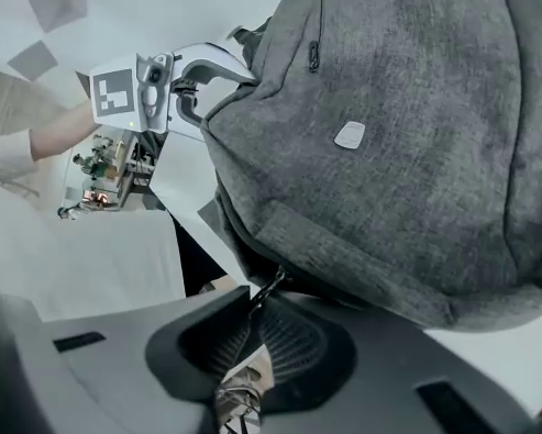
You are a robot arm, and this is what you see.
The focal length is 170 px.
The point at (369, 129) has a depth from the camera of 102 mm.
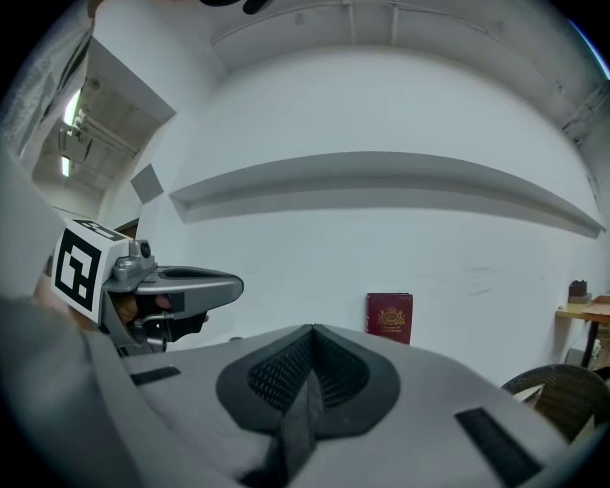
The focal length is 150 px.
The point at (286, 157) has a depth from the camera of 553 mm.
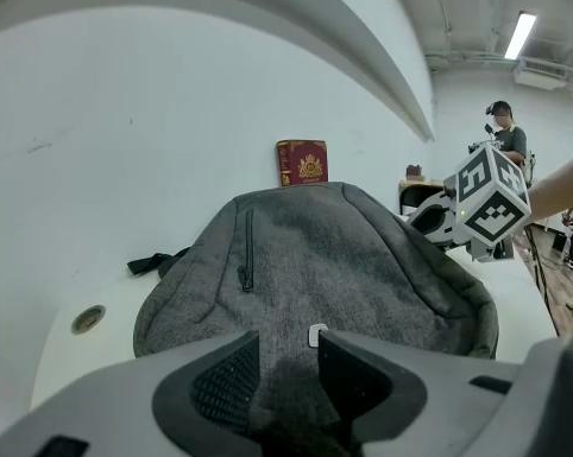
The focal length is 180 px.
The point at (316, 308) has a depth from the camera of 157 mm.
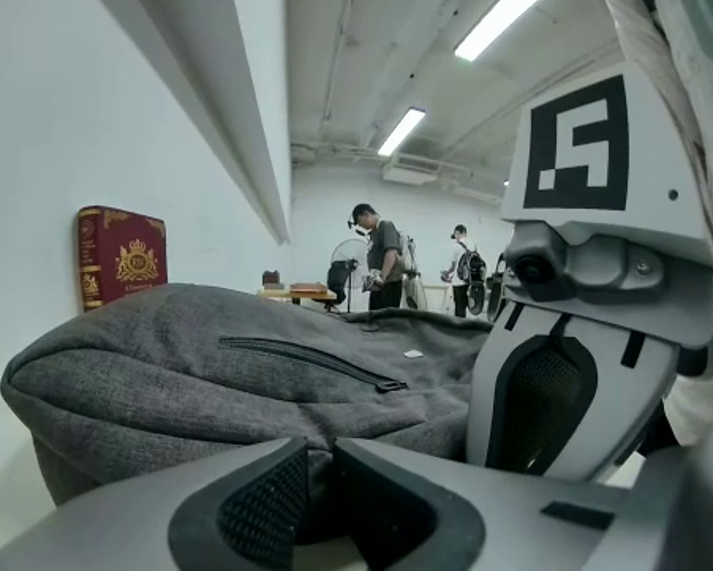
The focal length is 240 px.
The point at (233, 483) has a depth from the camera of 53 mm.
